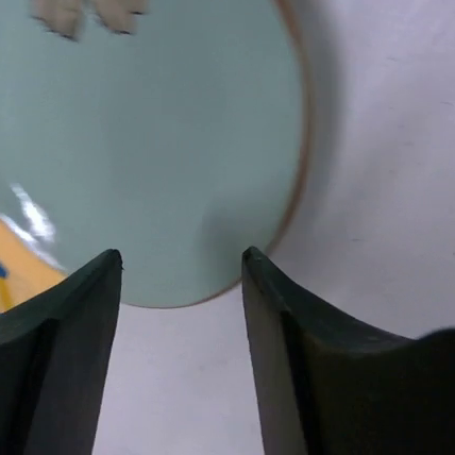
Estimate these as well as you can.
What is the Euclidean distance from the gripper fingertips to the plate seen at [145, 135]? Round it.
7 centimeters
